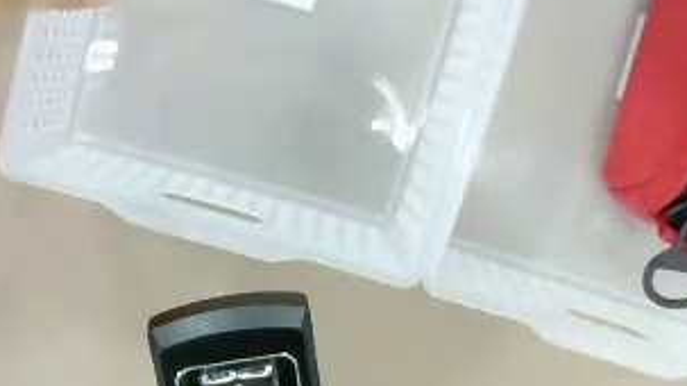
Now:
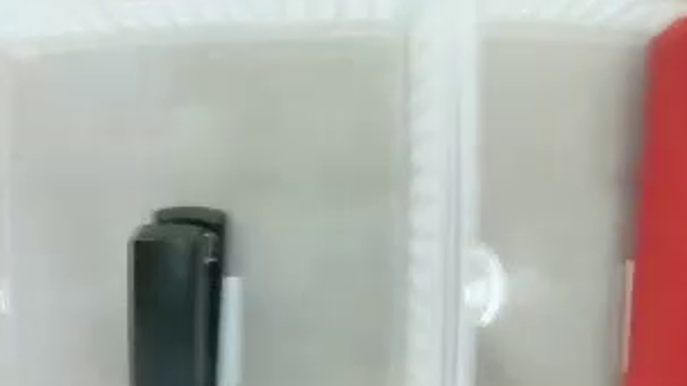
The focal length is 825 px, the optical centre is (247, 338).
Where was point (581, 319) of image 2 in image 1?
[596, 48]
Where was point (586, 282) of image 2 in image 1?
[606, 22]
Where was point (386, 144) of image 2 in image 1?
out of view
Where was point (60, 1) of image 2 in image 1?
out of view
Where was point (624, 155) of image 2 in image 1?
out of view
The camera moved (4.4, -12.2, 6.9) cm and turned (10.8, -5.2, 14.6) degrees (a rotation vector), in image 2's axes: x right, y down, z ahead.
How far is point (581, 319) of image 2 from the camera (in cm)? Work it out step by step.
Match in image 1: (596, 48)
Lens distortion: too large to triangulate
Depth: about 34.8 cm
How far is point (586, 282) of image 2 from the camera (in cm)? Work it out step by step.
Match in image 1: (606, 22)
Lens distortion: too large to triangulate
Depth: about 34.5 cm
